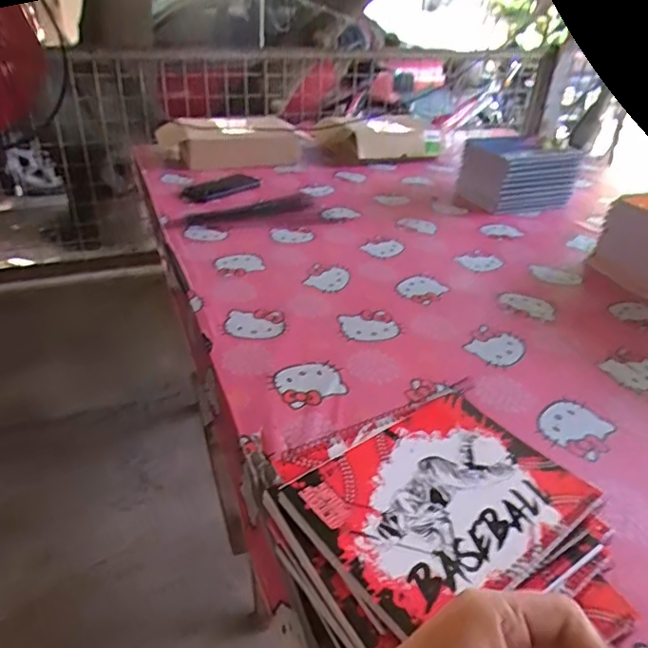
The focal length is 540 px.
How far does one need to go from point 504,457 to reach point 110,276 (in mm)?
1457

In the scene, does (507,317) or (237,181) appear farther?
(237,181)

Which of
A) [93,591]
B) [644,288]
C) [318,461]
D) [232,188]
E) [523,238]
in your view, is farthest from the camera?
[93,591]

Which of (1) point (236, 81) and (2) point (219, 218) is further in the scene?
(1) point (236, 81)

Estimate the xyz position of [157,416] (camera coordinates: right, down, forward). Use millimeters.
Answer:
(-514, 286, 1654)

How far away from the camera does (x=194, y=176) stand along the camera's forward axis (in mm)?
1236

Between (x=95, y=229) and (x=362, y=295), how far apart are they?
107.9cm

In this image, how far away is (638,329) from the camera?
0.751 meters

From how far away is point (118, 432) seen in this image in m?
1.616

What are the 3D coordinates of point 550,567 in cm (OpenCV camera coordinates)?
(15.6, 16.8, 36.8)

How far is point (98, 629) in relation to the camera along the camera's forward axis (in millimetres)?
1292

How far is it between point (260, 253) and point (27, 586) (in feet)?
3.491

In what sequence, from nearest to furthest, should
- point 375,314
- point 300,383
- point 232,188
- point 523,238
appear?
1. point 300,383
2. point 375,314
3. point 523,238
4. point 232,188

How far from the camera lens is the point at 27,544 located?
4.636 ft

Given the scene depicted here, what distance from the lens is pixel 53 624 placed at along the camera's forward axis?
1278mm

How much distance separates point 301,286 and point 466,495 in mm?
477

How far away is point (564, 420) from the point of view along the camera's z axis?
0.583 m

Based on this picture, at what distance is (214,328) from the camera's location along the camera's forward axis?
693 millimetres

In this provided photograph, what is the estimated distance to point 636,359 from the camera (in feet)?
2.262

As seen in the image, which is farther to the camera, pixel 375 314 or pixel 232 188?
pixel 232 188

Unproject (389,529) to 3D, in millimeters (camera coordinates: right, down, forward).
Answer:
(45, 143, 374)

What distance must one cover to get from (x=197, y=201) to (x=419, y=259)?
19.03 inches

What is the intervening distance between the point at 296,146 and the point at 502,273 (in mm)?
691
